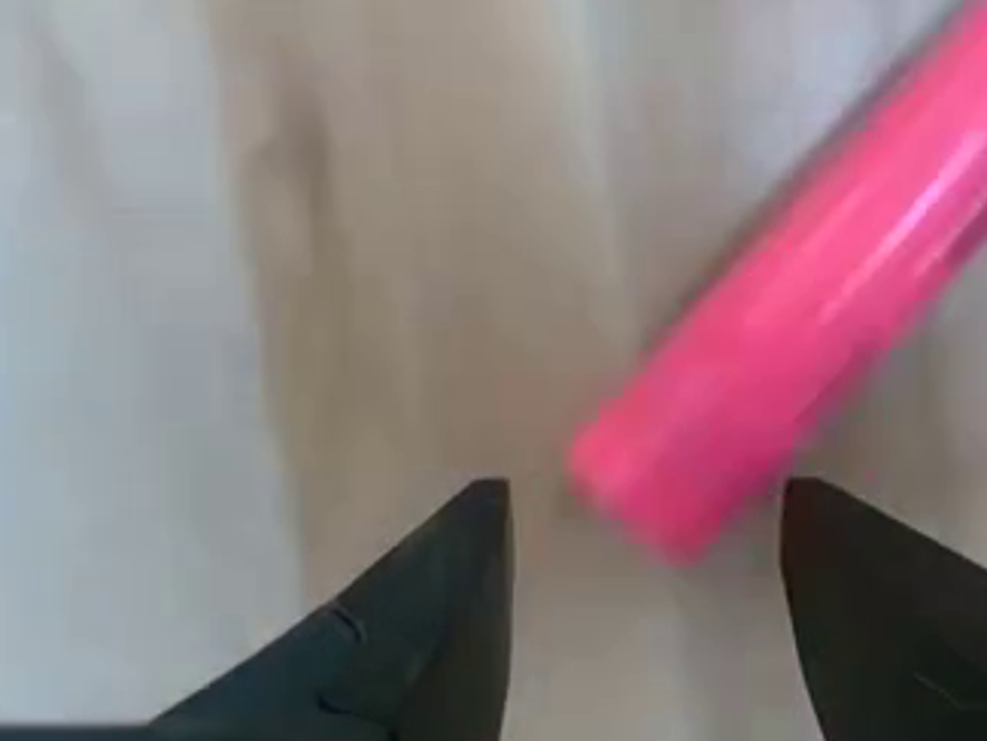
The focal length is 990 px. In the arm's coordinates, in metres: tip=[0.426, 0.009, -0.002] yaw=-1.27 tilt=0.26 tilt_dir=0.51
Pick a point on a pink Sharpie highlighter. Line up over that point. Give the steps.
Pink Sharpie highlighter: at (824, 296)
Going straight down, the gripper lands at: (648, 510)
Gap right in the image ≈ 0.017 m
Gap up in the image ≈ 0.024 m
Image right, in the arm's axes = (cos(yaw), sin(yaw)) = (cos(-1.27), sin(-1.27)) = (0.296, -0.955)
Image up, in the arm's axes = (-sin(yaw), cos(yaw)) = (0.955, 0.296)
Move = gap right × image right + gap up × image up = 0.017 × (0.296, -0.955) + 0.024 × (0.955, 0.296) = (0.028, -0.009) m
New position = tip + move = (0.426, 0.009) + (0.028, -0.009) = (0.454, 0.000) m
Length of the move = √(0.028² + (-0.009)²) = 0.029 m
Already lined up (within 0.02 m)? 0.029 ≥ 0.02, so no
